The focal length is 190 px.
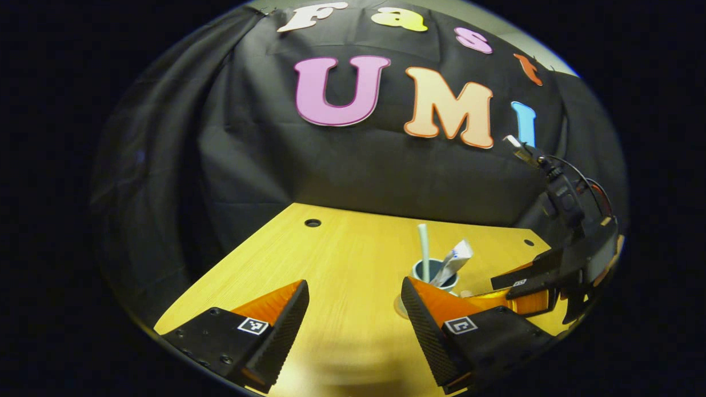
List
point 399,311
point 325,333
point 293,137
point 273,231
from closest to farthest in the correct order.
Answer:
1. point 325,333
2. point 399,311
3. point 273,231
4. point 293,137

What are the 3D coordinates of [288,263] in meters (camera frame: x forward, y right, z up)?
(0.364, -0.144, -0.161)

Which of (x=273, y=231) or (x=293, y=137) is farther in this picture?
(x=293, y=137)

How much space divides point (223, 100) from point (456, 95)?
83.1 cm

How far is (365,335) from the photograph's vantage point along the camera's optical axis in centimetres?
20.7

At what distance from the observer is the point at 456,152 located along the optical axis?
52.3 cm

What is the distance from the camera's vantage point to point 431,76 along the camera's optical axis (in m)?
0.43

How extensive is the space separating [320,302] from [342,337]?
8.7 centimetres

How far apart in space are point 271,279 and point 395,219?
0.47 meters

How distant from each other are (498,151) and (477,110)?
0.617 feet

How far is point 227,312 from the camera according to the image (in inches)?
2.58

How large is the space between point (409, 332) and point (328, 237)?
34.2 cm

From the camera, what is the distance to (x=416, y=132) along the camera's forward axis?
513mm

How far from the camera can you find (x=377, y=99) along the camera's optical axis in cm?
47.3

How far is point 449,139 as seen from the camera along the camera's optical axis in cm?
50.9

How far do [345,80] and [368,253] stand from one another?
1.866 ft

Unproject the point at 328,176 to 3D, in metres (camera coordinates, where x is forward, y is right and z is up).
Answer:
(0.609, -0.084, 0.084)

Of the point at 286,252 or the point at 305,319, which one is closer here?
the point at 305,319

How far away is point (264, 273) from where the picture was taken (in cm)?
31.8

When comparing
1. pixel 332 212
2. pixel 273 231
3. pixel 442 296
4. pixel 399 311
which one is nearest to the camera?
pixel 442 296

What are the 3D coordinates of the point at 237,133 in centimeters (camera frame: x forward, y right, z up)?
(52.5, -41.6, 27.0)

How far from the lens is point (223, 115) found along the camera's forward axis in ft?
1.59

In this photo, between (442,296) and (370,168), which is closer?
(442,296)
